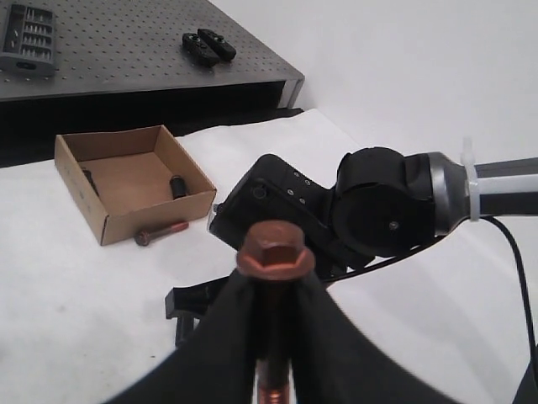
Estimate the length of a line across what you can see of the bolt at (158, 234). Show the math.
Physical span ≈ 6.7 cm
Endpoints: (134, 240), (185, 229)
Span in pixels = √((185 − 134)² + (240 − 229)²) = 52 px
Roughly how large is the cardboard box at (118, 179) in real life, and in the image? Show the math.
Physical span ≈ 15.7 cm
Endpoints: (71, 193), (191, 159)
Span in pixels = √((191 − 71)² + (193 − 159)²) = 125 px
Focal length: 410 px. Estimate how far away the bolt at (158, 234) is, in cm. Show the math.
Depth = focal length × physical span ÷ span in pixels = 410 × 6.7 ÷ 52 = 52.8 cm
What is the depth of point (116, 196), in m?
0.542
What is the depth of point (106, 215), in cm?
45.4
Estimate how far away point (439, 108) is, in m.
0.756
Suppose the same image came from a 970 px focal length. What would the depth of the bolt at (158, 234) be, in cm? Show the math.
Depth = focal length × physical span ÷ span in pixels = 970 × 6.7 ÷ 52 = 125.0 cm
